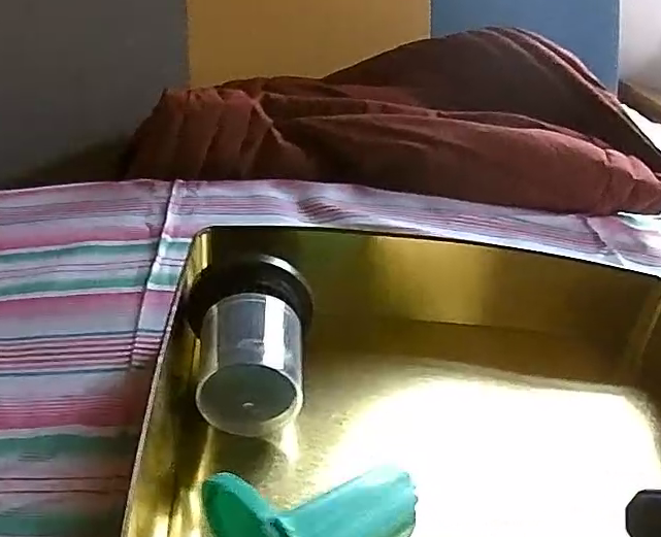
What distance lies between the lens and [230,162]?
515 mm

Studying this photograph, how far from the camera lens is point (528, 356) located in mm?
336

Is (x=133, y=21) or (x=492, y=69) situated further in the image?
(x=133, y=21)

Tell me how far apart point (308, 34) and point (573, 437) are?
2.684ft

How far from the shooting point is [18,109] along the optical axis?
36.24 inches

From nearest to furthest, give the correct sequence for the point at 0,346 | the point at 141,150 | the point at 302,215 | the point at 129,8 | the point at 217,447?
1. the point at 217,447
2. the point at 0,346
3. the point at 302,215
4. the point at 141,150
5. the point at 129,8

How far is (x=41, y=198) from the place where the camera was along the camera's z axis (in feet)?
1.545

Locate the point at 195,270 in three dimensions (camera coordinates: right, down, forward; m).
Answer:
(-0.061, 0.000, 0.290)

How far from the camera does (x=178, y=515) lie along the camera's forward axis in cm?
21.6

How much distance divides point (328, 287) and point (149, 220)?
166 mm

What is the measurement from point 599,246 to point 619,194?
65 mm

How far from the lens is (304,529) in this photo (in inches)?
6.70

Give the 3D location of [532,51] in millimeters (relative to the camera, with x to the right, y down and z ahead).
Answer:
(227, -253, 658)

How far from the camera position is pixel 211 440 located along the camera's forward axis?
0.254 meters

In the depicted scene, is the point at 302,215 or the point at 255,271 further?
the point at 302,215

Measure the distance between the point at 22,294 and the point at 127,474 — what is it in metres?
0.168

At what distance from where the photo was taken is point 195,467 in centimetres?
24.0

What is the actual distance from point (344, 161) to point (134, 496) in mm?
396

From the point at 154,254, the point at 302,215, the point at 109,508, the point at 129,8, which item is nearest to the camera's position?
the point at 109,508

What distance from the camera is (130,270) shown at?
14.80 inches

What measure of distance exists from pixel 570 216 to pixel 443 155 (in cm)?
12.4

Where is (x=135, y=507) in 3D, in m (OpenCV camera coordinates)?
(-0.054, 0.066, 0.163)

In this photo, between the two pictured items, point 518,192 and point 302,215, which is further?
point 518,192
